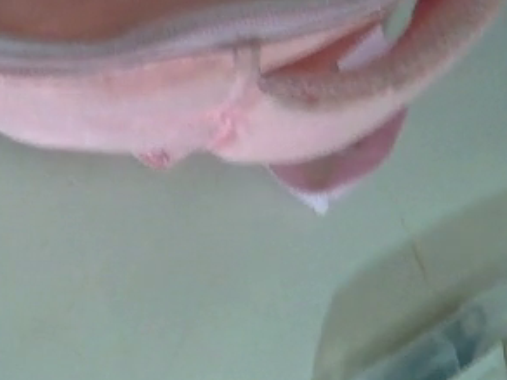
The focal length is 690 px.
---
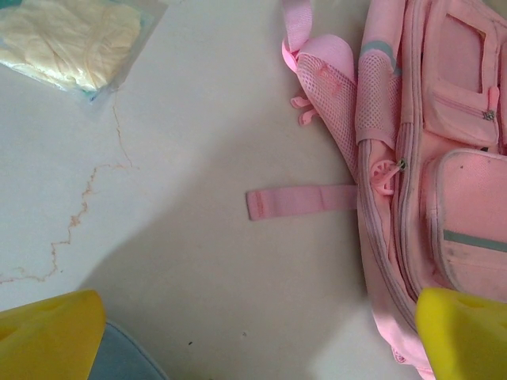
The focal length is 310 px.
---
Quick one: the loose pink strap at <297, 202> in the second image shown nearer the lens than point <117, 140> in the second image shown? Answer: No
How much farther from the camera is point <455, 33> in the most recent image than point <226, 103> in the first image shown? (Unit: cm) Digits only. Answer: 16
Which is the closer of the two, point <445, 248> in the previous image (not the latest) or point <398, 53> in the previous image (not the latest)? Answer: point <398, 53> in the previous image (not the latest)
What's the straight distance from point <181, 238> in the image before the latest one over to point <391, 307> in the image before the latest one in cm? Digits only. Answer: 10
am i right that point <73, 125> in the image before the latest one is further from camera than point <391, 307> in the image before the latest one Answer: No
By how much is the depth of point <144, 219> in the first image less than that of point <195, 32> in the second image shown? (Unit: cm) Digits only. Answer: 4
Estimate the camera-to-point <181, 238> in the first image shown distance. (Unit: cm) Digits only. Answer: 23
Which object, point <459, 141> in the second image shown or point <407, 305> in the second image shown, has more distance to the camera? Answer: point <459, 141> in the second image shown
